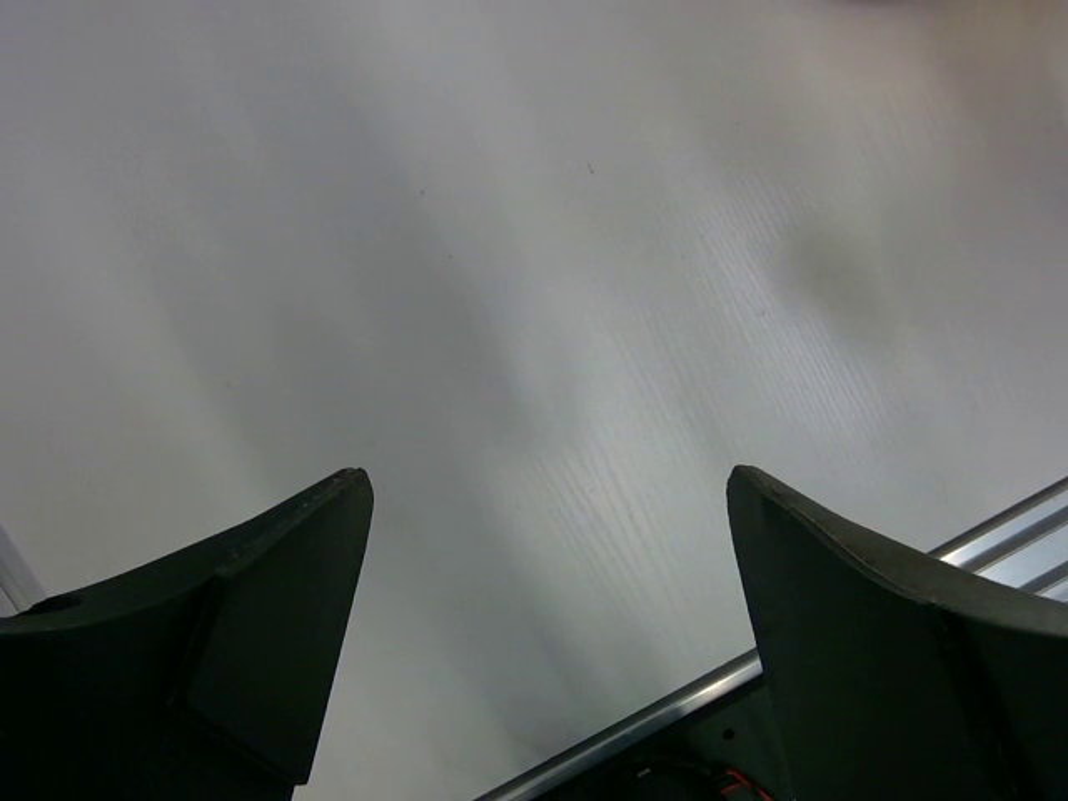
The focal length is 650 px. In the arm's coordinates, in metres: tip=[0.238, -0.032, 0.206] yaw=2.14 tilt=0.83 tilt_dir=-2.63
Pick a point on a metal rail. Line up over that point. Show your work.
Metal rail: at (1002, 526)
Going straight down, the gripper lands at: (527, 421)
Error right in the image: about 0.270 m
Error up in the image: about -0.064 m
Image right, in the arm's axes = (cos(yaw), sin(yaw)) = (cos(2.14), sin(2.14)) = (-0.539, 0.842)
Image up, in the arm's axes = (-sin(yaw), cos(yaw)) = (-0.842, -0.539)
Move = error right * image right + error up * image up = 0.270 * (-0.539, 0.842) + (-0.064) * (-0.842, -0.539) = (-0.092, 0.262) m
New position = tip + move = (0.238, -0.032) + (-0.092, 0.262) = (0.146, 0.230) m
Distance to move = sqrt((-0.092)^2 + 0.262^2) = 0.278 m
Lined up before moving (within 0.02 m)? 0.278 >= 0.02, so no
